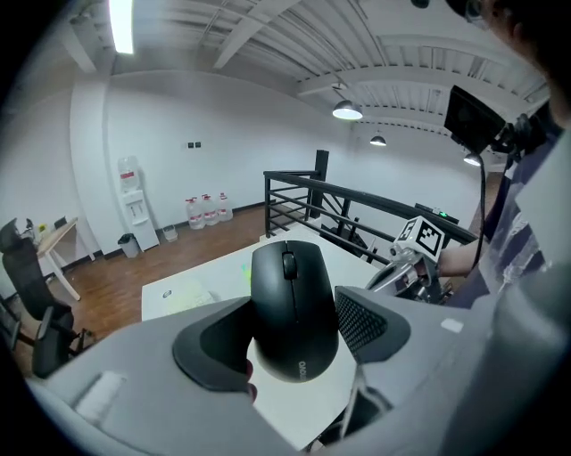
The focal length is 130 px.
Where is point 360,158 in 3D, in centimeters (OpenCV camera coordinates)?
(265.4, -247.1, 433.8)

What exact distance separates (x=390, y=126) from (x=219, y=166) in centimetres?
522.7

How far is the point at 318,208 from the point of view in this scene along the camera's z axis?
1.120 metres

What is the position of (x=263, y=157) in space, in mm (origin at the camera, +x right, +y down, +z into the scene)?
(-533, -1460, 2658)

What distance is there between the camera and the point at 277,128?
8.500 ft

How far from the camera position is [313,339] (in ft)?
0.259

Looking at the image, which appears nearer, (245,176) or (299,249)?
(299,249)

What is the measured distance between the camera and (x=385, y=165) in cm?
375.7

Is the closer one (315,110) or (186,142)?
(186,142)

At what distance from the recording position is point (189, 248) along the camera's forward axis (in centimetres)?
165.4

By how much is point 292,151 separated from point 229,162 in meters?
1.561

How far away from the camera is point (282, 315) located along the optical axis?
0.286 feet

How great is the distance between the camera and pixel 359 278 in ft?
1.539

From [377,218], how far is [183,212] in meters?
4.698

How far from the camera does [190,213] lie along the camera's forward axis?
1986mm

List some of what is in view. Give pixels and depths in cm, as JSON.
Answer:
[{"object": "black computer mouse", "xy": [294, 311], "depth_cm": 8.8}]

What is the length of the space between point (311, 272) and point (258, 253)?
0.159 ft

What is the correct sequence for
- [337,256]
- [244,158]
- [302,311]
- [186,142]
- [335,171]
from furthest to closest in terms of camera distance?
[335,171], [244,158], [186,142], [337,256], [302,311]
